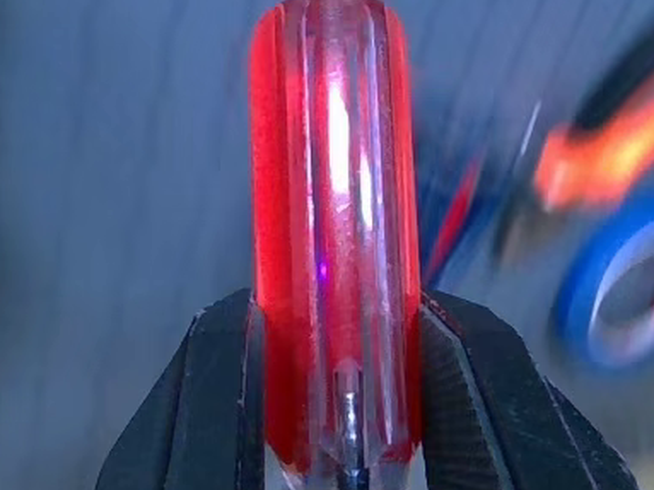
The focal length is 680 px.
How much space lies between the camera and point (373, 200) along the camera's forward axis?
95 millimetres

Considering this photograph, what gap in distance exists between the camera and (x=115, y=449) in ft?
0.222

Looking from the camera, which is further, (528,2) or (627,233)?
(627,233)

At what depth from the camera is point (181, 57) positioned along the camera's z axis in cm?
22.9

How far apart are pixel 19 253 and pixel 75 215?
0.025 metres

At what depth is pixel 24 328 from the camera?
258 mm

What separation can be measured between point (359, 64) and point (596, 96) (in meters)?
0.261

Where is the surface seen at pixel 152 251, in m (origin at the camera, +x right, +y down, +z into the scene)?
(-0.069, 0.003, 0.264)

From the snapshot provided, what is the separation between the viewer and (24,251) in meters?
0.241

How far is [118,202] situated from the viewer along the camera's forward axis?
0.248 m

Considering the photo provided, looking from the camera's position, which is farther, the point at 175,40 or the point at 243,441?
the point at 175,40

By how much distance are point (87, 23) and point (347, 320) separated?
0.163 metres

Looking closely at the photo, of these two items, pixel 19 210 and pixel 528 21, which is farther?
pixel 528 21

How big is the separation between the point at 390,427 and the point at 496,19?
0.764ft

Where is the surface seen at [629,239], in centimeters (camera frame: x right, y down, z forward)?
(16.0, -0.2, 36.9)

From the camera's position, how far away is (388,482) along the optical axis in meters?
0.092

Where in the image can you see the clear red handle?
[335,236]

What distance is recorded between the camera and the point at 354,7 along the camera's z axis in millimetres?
102
